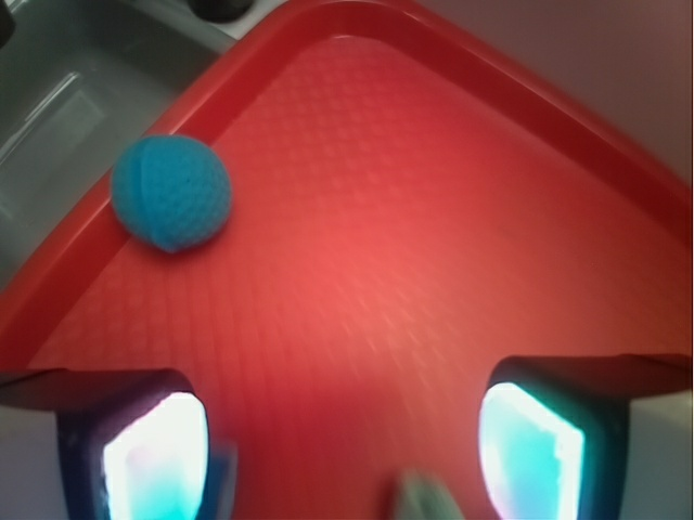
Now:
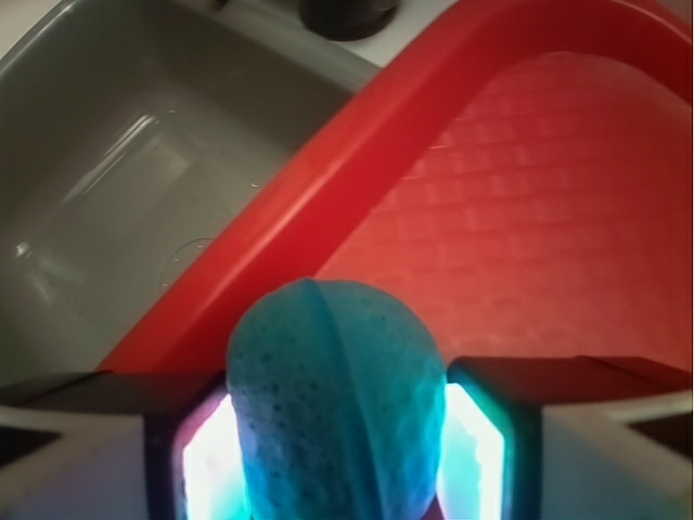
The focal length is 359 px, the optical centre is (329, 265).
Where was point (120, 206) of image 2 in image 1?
[56, 142]
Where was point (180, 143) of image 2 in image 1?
[101, 93]
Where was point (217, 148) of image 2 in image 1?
[131, 97]
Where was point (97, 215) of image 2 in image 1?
[37, 150]
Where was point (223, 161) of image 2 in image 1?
[137, 106]
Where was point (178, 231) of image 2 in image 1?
[104, 158]
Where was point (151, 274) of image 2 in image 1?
[85, 190]
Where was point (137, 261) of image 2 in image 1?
[73, 182]
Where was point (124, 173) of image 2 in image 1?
[56, 118]
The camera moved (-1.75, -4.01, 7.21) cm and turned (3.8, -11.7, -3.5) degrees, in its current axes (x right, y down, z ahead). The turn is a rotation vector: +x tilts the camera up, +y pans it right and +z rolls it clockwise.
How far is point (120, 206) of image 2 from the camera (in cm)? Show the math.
Same point in image 1: (56, 142)
Lens distortion: too large to triangulate
Depth by eye ~ 16.4 cm
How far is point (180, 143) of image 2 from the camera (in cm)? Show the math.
Same point in image 1: (101, 93)
Lens distortion: too large to triangulate
Depth by eye ~ 17.0 cm
